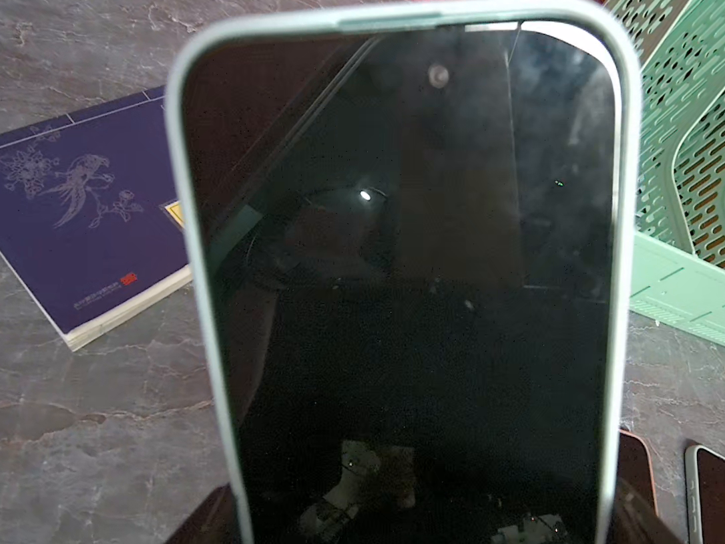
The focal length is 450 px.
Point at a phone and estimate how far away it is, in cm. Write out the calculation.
Location: (403, 149)
Edge pixels: (201, 322), (625, 322)
Size in pixels = 625 − 201 = 424 px
Real size ≈ 7.7 cm
Distance = focal length × real size / size in pixels = 450 × 7.7 / 424 = 8.2 cm
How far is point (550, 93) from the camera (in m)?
0.071
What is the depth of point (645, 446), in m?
0.367
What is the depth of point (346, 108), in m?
0.074
